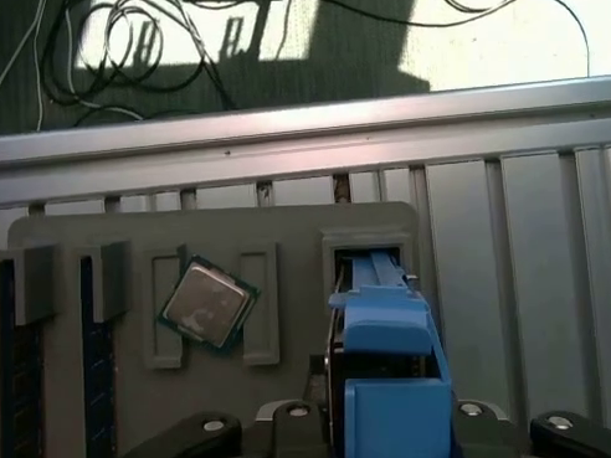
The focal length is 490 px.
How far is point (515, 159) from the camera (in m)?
0.258
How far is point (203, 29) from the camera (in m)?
1.096
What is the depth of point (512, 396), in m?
0.254
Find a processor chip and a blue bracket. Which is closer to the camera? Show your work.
Processor chip: at (209, 304), depth ≈ 22.6 cm
Blue bracket: at (396, 418), depth ≈ 9.5 cm
Depths: 9.5 < 22.6
Answer: blue bracket
